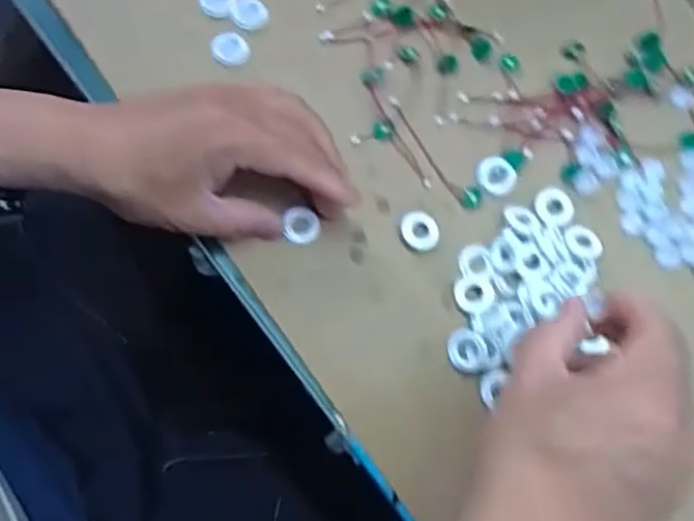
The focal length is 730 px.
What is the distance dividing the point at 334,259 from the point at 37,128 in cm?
19.1

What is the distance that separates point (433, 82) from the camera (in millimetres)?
488

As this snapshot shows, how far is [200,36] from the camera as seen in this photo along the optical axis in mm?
813

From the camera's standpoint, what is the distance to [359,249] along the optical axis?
1.505 ft

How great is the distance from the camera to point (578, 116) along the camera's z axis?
0.49 meters

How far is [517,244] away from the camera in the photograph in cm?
46.2

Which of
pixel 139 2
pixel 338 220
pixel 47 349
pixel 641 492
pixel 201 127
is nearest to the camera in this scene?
pixel 641 492

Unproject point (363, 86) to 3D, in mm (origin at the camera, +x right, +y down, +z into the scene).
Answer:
(10, -115, 480)

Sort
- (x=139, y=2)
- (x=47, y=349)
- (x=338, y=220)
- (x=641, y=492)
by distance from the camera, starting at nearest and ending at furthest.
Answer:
1. (x=641, y=492)
2. (x=338, y=220)
3. (x=47, y=349)
4. (x=139, y=2)

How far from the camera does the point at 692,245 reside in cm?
48.0

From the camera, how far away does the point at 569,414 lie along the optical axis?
32.3 centimetres

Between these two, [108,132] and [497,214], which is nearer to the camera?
[108,132]

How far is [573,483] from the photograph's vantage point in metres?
0.31

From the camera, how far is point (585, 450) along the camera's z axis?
1.018 feet

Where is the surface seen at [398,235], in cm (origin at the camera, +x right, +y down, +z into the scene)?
(3.2, -1.6, 46.2)

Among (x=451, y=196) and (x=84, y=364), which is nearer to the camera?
(x=451, y=196)

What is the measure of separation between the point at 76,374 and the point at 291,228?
0.662 ft

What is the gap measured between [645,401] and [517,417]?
0.05 metres

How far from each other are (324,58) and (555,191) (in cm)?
17.4

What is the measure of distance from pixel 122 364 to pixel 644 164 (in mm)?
390

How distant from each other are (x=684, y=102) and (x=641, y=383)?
10.66 inches

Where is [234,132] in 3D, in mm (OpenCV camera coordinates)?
(-61, -70, 394)

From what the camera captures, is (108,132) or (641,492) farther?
(108,132)
